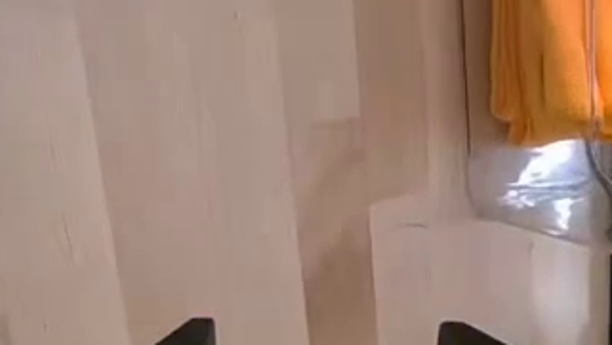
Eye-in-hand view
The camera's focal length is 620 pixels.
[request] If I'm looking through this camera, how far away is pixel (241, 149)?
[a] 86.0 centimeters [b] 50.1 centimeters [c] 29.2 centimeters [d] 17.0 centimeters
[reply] c
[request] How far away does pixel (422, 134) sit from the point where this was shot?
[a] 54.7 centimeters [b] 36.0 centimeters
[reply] b
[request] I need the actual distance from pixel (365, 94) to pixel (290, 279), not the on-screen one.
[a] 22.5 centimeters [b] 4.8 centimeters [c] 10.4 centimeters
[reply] c
